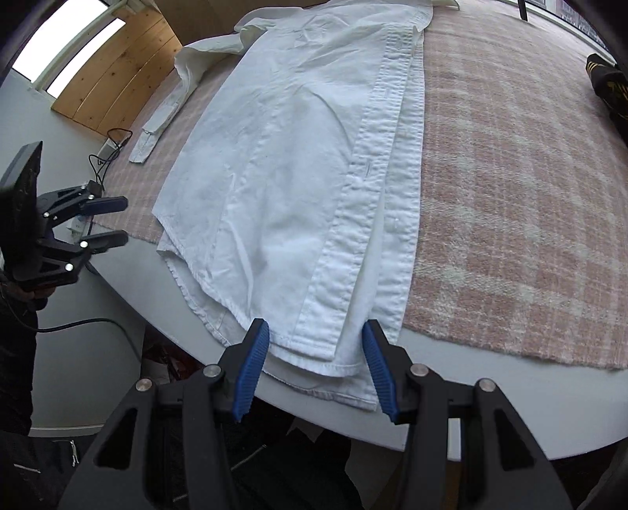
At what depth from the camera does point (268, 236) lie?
0.527ft

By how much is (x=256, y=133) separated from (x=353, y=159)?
0.103m

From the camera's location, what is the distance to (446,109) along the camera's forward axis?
5.95 inches

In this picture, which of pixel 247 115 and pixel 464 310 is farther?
pixel 247 115

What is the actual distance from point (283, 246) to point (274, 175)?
58 mm

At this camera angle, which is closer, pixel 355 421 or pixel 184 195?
pixel 355 421

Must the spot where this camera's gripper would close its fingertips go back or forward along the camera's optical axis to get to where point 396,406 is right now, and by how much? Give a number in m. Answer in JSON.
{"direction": "back", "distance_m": 0.062}

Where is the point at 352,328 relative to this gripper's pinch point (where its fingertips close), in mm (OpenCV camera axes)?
(19, 0, 2)

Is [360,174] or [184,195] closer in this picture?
[360,174]

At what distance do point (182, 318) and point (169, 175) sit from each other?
17.1 centimetres

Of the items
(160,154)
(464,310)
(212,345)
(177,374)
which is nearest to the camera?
(464,310)

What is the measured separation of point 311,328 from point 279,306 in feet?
0.081

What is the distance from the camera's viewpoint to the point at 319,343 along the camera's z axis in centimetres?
13.0

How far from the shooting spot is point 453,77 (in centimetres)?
15.3

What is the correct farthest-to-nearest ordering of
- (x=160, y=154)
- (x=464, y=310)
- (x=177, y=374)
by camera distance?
(x=177, y=374) → (x=160, y=154) → (x=464, y=310)

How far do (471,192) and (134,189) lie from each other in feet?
1.412

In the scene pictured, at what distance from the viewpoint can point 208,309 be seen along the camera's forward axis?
0.597ft

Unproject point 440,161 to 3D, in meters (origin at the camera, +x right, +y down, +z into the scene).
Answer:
(0.089, -0.073, 0.145)

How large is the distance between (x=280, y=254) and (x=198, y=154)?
171mm

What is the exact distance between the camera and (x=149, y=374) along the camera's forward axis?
76.6cm

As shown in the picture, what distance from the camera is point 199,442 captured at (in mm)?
46

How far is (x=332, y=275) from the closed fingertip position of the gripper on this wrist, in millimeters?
32

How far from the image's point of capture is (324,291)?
13.7 centimetres

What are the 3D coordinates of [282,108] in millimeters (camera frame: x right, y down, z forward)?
(-30, -142, 188)

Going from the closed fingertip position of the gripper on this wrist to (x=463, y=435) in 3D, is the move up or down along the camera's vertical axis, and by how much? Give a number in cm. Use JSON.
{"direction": "down", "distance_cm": 2.5}

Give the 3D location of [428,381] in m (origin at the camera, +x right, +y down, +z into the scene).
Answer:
(0.040, 0.041, 0.071)

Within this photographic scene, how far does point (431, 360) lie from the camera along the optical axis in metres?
0.122
